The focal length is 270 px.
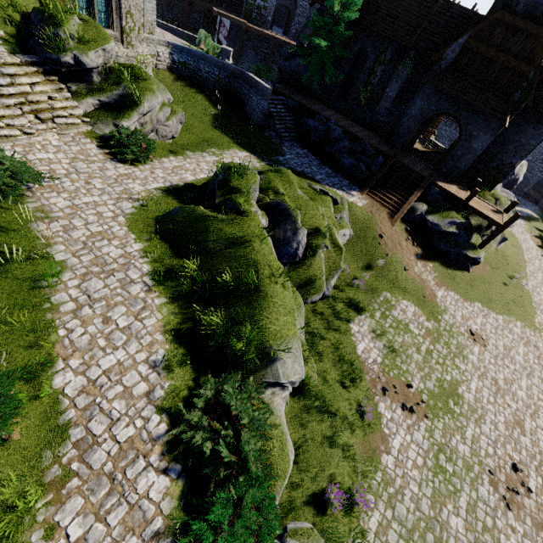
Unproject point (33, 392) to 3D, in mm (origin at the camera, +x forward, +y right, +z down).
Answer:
(5609, -4917, 2498)

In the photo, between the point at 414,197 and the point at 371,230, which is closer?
the point at 371,230

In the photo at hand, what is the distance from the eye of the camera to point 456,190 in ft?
66.9

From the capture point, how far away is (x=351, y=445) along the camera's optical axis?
9.38m

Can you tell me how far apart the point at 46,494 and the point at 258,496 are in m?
4.02

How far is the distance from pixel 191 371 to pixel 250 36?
1736 inches

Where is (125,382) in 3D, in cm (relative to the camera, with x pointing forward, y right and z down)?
(630, -340, 257)

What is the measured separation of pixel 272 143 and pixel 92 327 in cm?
1757

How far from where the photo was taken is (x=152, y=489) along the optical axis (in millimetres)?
5512

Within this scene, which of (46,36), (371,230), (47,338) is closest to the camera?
(47,338)

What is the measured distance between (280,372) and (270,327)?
124 cm

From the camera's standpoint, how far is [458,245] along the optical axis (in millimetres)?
19750

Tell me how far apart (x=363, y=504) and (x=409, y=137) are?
23659 mm

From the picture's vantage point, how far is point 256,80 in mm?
20734

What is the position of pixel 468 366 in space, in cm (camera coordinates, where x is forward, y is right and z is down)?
(1430, 1039, 503)

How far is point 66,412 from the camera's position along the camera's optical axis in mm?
5680

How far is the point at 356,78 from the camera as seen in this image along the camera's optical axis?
24562mm

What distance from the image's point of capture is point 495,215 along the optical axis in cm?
1980

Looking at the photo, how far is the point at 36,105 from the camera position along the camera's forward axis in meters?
10.6

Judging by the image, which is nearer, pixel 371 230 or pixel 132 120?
pixel 132 120

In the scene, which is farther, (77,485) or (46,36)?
(46,36)

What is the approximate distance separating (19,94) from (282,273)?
12.3 metres

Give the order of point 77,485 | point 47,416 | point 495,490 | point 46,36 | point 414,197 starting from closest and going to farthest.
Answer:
point 77,485 → point 47,416 → point 495,490 → point 46,36 → point 414,197
